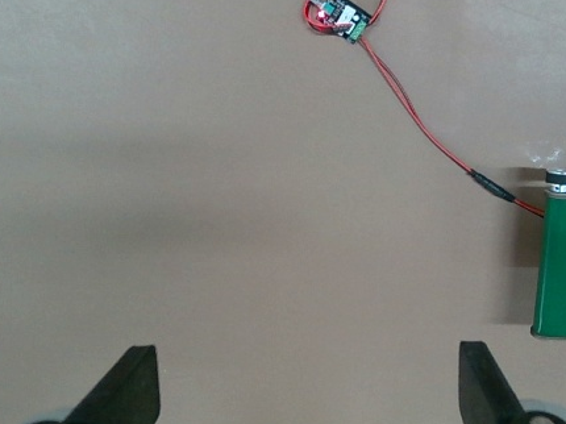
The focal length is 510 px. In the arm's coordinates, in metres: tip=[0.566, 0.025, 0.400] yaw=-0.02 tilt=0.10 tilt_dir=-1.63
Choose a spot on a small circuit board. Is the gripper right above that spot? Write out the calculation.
Small circuit board: pixel (342, 15)
Going straight down, the gripper lands at: (335, 149)
Offset right in the image ≈ 0.011 m
Offset up in the image ≈ 0.143 m
Image right, in the arm's axes = (cos(yaw), sin(yaw)) = (cos(-0.02), sin(-0.02)) = (1.000, -0.020)
Image up, in the arm's axes = (-sin(yaw), cos(yaw)) = (0.020, 1.000)
Move = offset right × image right + offset up × image up = 0.011 × (1.000, -0.020) + 0.143 × (0.020, 1.000) = (0.014, 0.143) m
New position = tip + move = (0.566, 0.025) + (0.014, 0.143) = (0.580, 0.168) m
Distance to move = √(0.014² + 0.143²) = 0.144 m
Lined up (within 0.02 m)? 0.144 ≥ 0.02, so no
